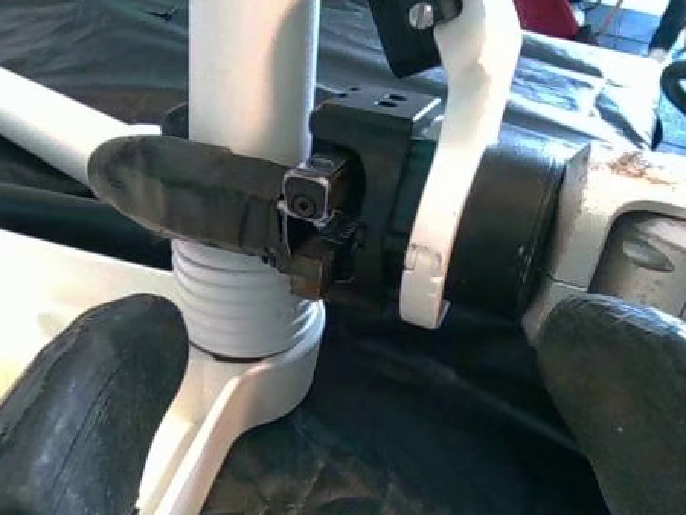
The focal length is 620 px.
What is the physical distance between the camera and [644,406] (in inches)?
3.02

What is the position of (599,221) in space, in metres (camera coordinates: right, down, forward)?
(0.055, -0.008, 0.135)

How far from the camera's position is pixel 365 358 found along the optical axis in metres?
0.244

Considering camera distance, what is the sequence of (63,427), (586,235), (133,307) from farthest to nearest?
1. (586,235)
2. (133,307)
3. (63,427)

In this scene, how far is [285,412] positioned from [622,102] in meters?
0.403

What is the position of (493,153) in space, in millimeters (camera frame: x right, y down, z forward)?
(35, -25, 149)

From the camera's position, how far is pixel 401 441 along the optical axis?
21.5 centimetres

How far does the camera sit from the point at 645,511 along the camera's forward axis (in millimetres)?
76

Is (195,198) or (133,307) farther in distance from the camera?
(195,198)

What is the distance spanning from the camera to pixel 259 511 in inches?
7.45

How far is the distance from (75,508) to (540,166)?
0.121 meters

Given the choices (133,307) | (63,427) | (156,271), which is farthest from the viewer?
(156,271)

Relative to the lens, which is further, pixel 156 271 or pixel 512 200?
pixel 156 271

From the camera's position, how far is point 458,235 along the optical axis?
14.8 cm

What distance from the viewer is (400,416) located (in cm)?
22.3

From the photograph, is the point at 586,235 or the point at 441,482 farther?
the point at 441,482

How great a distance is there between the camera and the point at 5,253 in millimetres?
232

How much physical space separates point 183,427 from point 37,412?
0.501ft

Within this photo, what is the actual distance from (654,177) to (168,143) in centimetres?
12.2

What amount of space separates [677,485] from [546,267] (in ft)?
0.266

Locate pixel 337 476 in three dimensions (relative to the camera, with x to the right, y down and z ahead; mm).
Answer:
(-2, 73, 202)

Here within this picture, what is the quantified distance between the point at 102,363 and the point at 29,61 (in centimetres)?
45.1

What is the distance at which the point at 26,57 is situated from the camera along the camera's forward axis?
1.474ft
